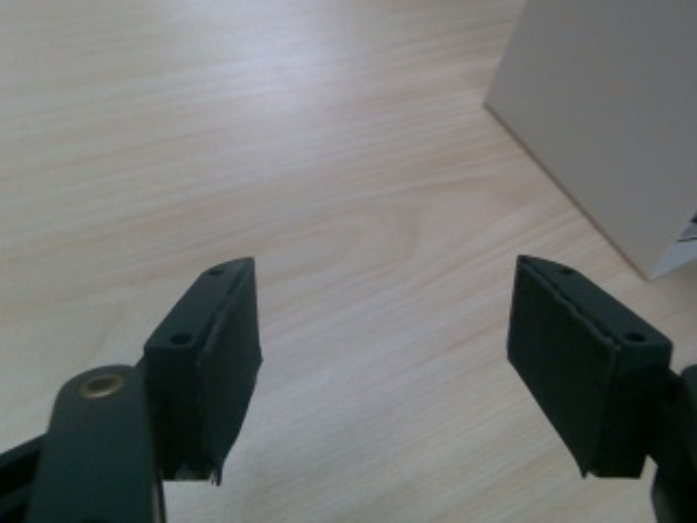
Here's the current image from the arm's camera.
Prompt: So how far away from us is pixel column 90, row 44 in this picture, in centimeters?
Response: 24.6 cm

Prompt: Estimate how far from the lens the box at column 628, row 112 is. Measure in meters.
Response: 0.190 m

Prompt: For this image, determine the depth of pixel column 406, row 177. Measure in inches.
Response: 8.8 in

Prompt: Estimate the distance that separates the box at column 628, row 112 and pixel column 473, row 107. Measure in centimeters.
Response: 8.6 cm

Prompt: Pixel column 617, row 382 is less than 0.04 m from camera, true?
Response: no

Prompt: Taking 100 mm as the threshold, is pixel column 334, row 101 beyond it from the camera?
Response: yes

